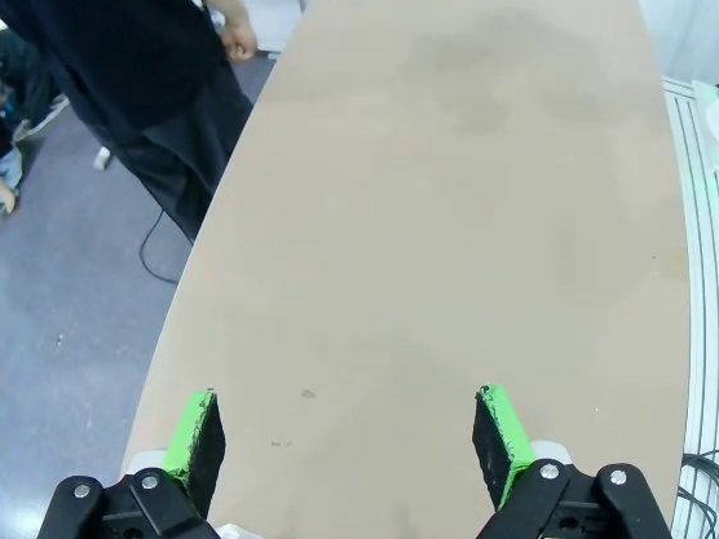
Prompt: What's the depth of point [141, 443] in this frame in cm? A rough figure will do. Number only.
Response: 46

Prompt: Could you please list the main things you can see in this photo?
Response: A tan table, two gripper jaws with green and black tips, people at the left, a grey floor and some dark cables.

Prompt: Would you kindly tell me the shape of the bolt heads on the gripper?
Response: They are round.

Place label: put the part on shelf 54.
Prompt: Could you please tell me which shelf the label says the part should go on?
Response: Shelf 54.

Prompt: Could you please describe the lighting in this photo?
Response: The scene is brightly and fairly evenly lit, with a shiny reflection on the floor at the lower left.

Prompt: Which has the larger depth value, point [154, 343] or point [669, 160]?
Response: point [154, 343]

Prompt: how far away is the bare tan table at [473, 203] from the camera in this shot
Answer in cm. A rough figure will do. Number only.
Response: 53

Prompt: How far from the camera would you say the person at [111, 62] is in cm? A rough figure will do. Number only.
Response: 67

